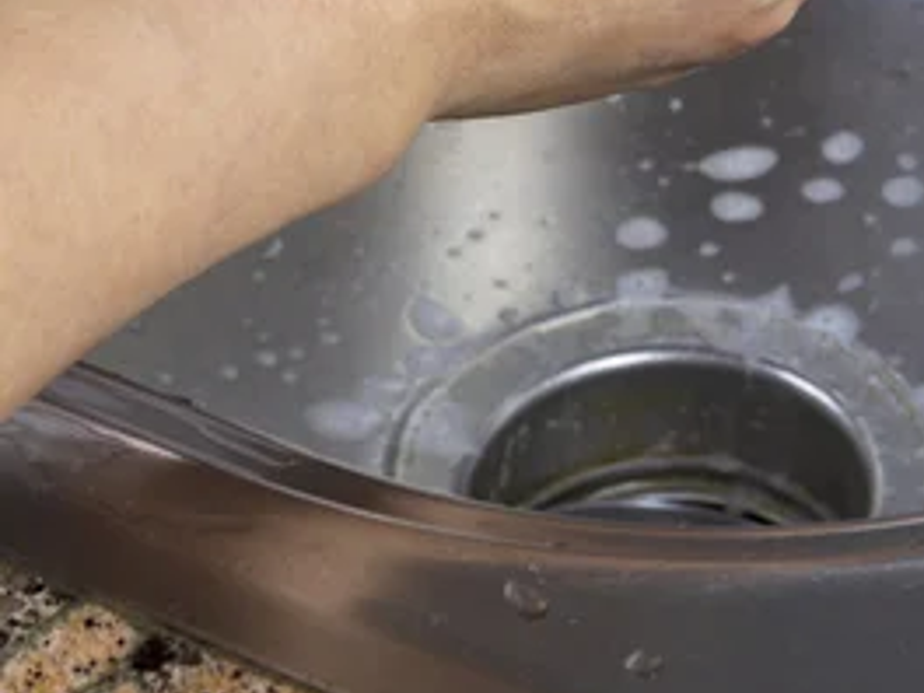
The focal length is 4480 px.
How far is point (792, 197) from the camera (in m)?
1.061
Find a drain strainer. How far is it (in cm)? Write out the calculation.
Pixel: (670, 425)
Opposite edges: (411, 418), (922, 439)
Span in pixels = √((922 − 411)² + (439 − 418)²) = 511 px
Physical span ≈ 11.6 cm
Distance from the camera = focal length × physical span ÷ span in pixels = 4480 × 11.6 ÷ 511 = 101.7 cm
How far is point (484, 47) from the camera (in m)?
0.722
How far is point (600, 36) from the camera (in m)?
0.745
